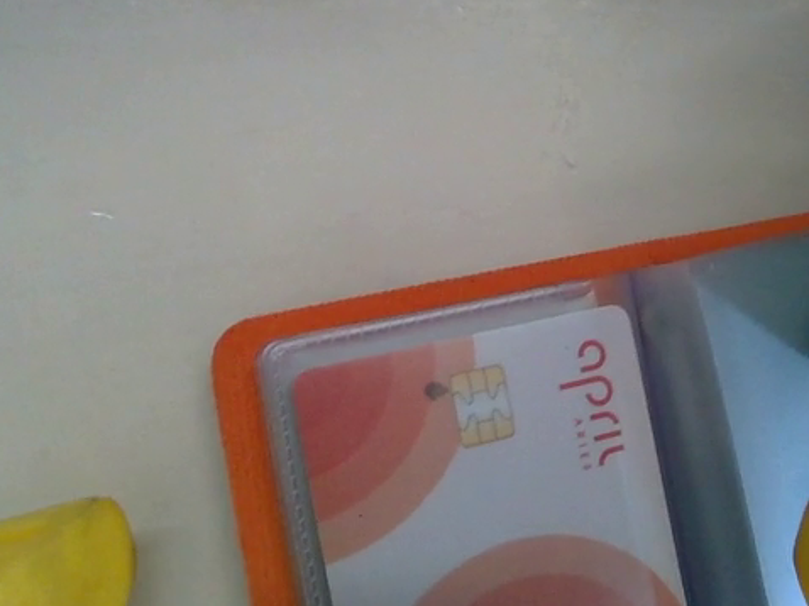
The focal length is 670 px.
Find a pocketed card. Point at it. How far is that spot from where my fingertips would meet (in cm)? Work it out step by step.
Where the fingertips would meet: at (462, 531), depth: about 9.4 cm
Pocketed card: at (481, 466), depth: about 10.6 cm
Forward = object depth - fingertip depth = 10.6 - 9.4 = 1.2 cm
Right of the fingertips: about 0.3 cm
Down from the fingertips: about -0.6 cm
Total distance = sqrt(forward^2 + right^2 + down^2) = sqrt(1.2^2 + 0.3^2 + (-0.6)^2) = 1.4 cm
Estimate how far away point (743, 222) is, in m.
0.129
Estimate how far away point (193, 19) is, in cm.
11.1
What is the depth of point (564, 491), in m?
0.108
